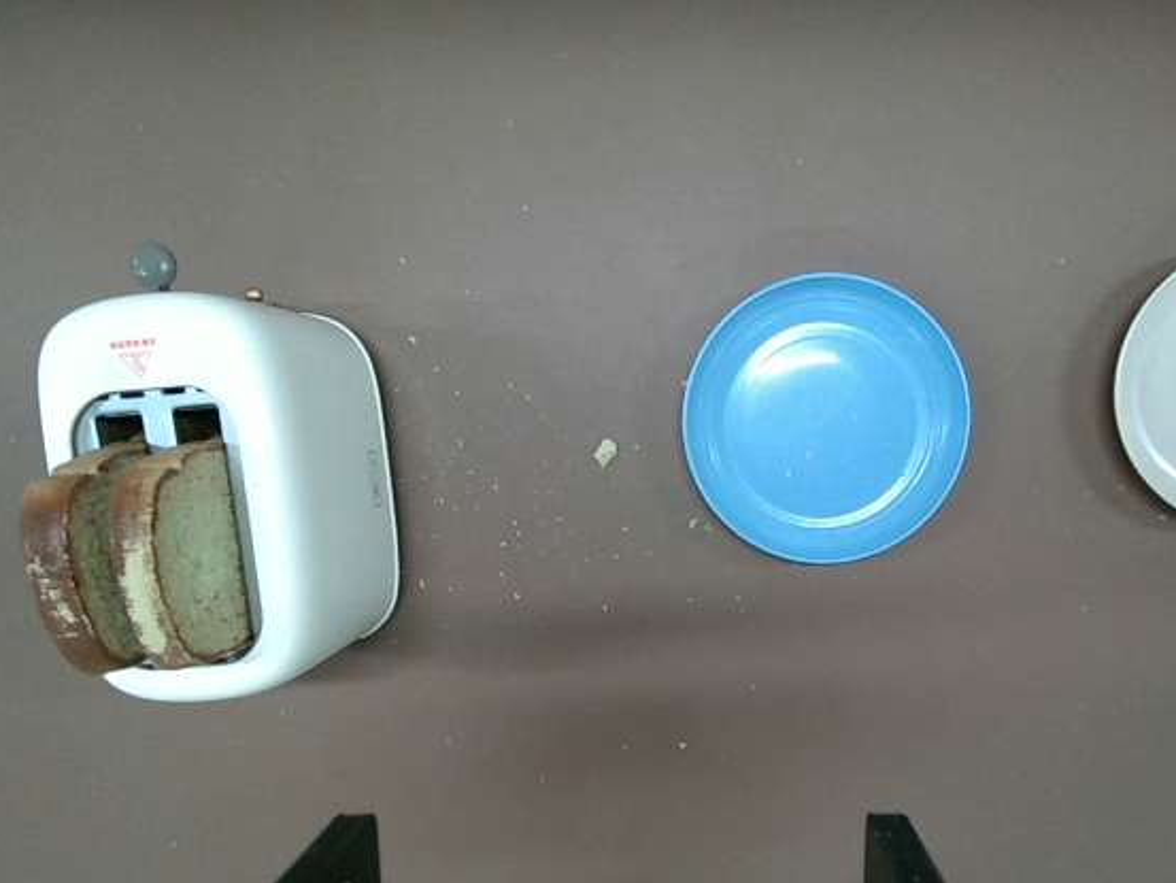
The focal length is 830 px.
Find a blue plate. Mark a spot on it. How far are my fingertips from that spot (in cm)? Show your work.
Where the fingertips would meet: pixel (625, 831), depth ~ 16.4 cm
Blue plate: pixel (828, 409), depth ~ 58.3 cm
Forward = object depth - fingertip depth = 58.3 - 16.4 = 41.9 cm
Right of the fingertips ~ 11.7 cm
Down from the fingertips ~ -14.0 cm
Total distance = sqrt(forward**2 + right**2 + down**2) = sqrt(41.9**2 + 11.7**2 + (-14.0)**2) = 45.7 cm
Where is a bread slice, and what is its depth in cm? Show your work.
Pixel: (175, 537)
Edges: (161, 451), (194, 661)
Size in pixels = sqrt((194 - 161)**2 + (661 - 451)**2) = 213 px
Actual size ~ 10.3 cm
Distance = focal length * actual size / size in pixels = 830 * 10.3 / 213 = 40.1 cm
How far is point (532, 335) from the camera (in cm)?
58.5
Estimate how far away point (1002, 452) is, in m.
0.596
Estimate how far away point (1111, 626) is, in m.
0.611
